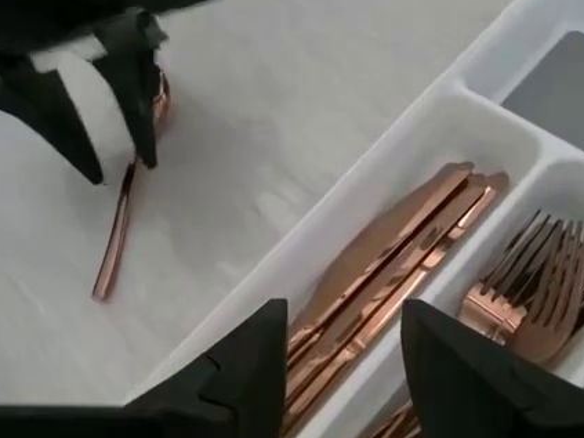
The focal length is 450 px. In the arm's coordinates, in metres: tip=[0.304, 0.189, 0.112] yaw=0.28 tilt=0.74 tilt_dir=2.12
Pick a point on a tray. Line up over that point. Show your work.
Tray: pixel (405, 130)
Where the gripper would land: (375, 345)
Error right in the image ≈ 0.019 m
Error up in the image ≈ 0.098 m
Image right, in the arm's axes = (cos(yaw), sin(yaw)) = (cos(0.28), sin(0.28)) = (0.961, 0.276)
Image up, in the arm's axes = (-sin(yaw), cos(yaw)) = (-0.276, 0.961)
Move = error right * image right + error up * image up = 0.019 * (0.961, 0.276) + 0.098 * (-0.276, 0.961) = (-0.009, 0.099) m
Goal = tip + move = (0.304, 0.189) + (-0.009, 0.099) = (0.295, 0.288) m
Length of the move = sqrt((-0.009)^2 + 0.099^2) = 0.099 m
Lined up already (within 0.02 m)? 0.099 >= 0.02, so no
